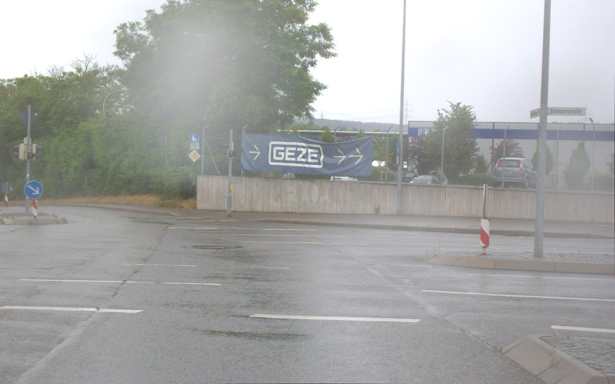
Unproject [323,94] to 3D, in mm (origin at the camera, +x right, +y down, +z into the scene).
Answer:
(834, -4177, 49298)

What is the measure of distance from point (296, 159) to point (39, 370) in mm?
35180

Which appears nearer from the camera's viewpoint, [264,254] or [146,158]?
[264,254]

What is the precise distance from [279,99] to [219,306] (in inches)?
1509

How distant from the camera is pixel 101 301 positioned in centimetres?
1331

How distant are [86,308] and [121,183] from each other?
198 ft

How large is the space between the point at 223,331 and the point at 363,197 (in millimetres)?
30565

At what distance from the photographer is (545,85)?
1971 centimetres

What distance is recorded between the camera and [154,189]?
64.1 meters

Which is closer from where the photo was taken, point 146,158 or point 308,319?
point 308,319

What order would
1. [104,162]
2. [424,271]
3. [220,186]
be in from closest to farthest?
1. [424,271]
2. [220,186]
3. [104,162]

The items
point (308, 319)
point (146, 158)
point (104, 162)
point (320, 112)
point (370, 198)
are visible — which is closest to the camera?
point (308, 319)

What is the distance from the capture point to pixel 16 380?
808 centimetres

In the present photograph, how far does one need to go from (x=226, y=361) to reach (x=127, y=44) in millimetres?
50873

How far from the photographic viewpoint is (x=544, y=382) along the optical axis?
8.06 meters

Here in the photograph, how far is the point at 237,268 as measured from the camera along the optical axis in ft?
59.3

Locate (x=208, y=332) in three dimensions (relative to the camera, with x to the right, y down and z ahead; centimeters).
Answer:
(-94, 139, 1064)

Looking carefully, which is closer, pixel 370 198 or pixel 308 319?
pixel 308 319

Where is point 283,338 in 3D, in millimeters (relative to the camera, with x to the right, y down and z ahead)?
(-203, 1379, 10122)

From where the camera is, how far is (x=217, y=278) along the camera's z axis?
16.4 meters

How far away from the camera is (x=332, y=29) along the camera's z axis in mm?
50647

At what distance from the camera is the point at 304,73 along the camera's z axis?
4750 cm

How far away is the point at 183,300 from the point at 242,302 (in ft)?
2.75
